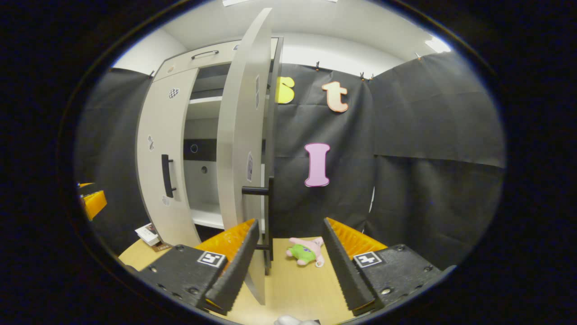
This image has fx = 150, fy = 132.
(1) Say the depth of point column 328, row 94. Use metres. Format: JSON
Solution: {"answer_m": 0.663}
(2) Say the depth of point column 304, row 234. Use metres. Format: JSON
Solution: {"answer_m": 0.750}
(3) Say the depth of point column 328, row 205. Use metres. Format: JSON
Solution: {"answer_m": 0.745}
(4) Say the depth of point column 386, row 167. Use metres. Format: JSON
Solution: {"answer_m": 0.691}
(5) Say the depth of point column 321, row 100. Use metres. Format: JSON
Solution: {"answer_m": 0.664}
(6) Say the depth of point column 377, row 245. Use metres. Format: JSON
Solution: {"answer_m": 0.074}
